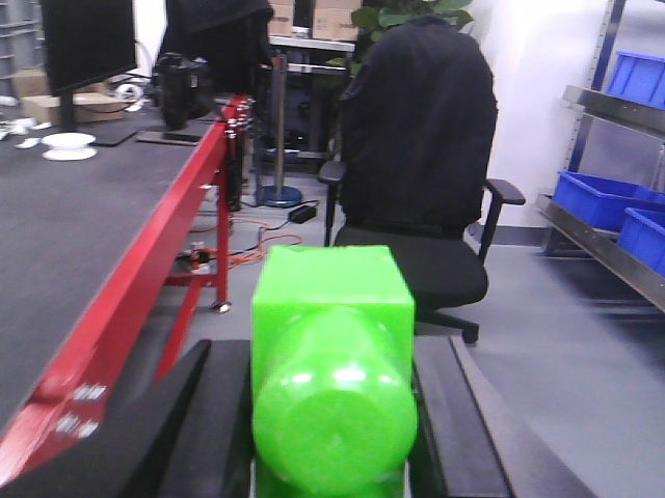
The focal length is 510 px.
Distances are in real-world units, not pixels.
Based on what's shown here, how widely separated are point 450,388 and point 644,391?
2083mm

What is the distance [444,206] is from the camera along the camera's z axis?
1.86 meters

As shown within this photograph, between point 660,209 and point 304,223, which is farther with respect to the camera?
point 304,223

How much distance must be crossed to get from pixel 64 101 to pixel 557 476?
1.44 meters

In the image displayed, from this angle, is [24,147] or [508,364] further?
[508,364]

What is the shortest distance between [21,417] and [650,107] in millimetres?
2119

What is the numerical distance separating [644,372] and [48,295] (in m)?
1.99

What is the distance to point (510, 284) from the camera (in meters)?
2.38

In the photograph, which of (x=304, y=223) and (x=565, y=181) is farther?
(x=304, y=223)

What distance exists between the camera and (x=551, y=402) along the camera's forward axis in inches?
66.89

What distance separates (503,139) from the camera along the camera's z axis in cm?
253.8

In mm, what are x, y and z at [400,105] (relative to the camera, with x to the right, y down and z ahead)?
(283, -426, 1812)

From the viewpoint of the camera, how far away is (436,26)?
1.83 metres

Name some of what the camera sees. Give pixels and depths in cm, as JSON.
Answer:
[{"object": "conveyor", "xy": [73, 229], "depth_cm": 86.0}, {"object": "bright green block", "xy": [333, 363], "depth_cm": 8.2}]

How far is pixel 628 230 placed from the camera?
78.59 inches

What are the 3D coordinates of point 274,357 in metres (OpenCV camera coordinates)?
(-0.008, 0.023, 0.090)

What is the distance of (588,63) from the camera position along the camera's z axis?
2.37m

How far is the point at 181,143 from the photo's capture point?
1.38m
